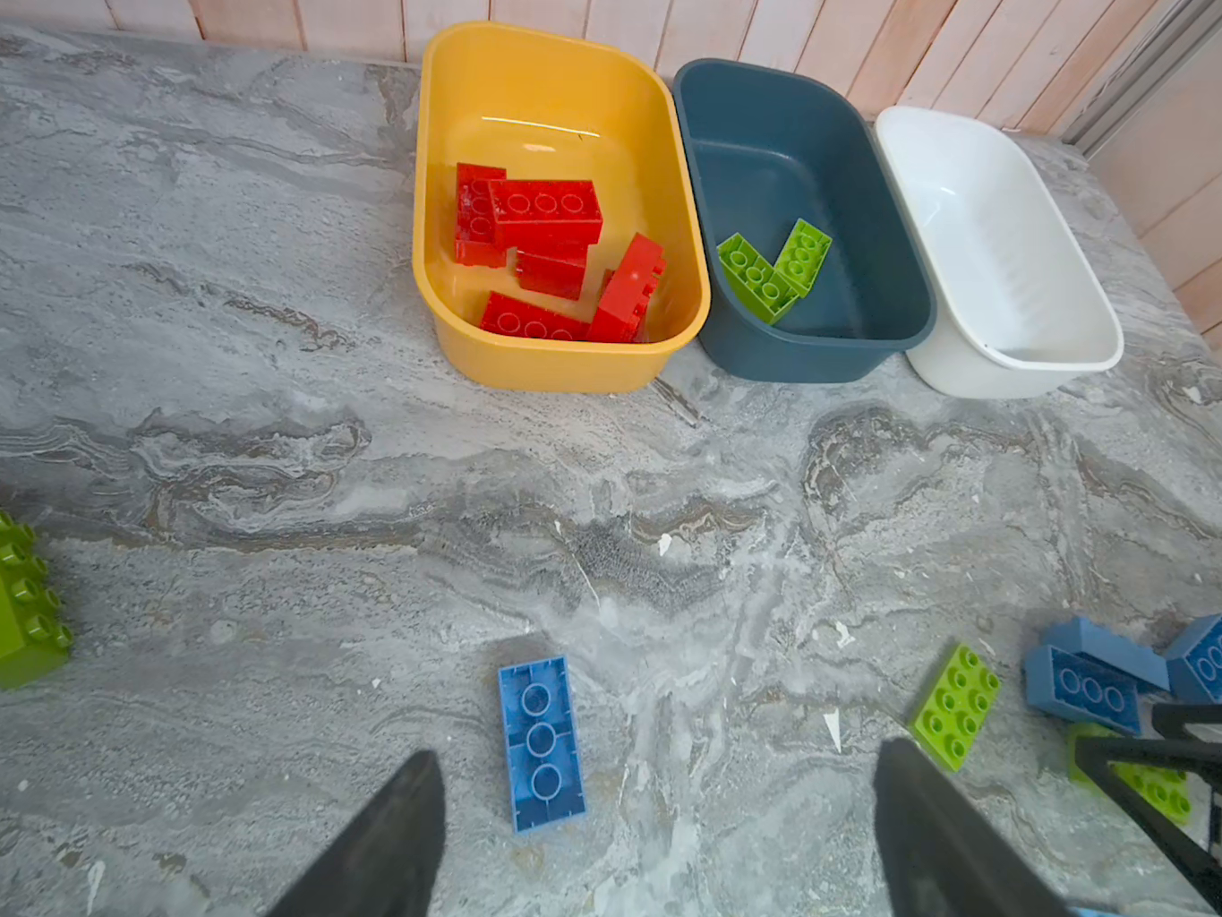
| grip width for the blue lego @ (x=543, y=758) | 31 mm |
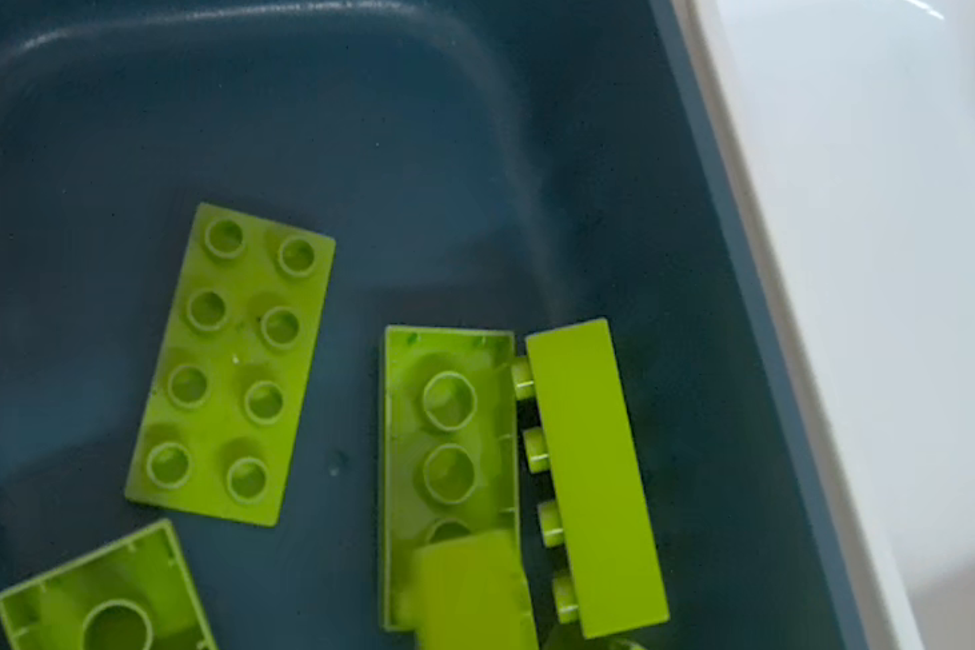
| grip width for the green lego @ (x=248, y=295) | 31 mm |
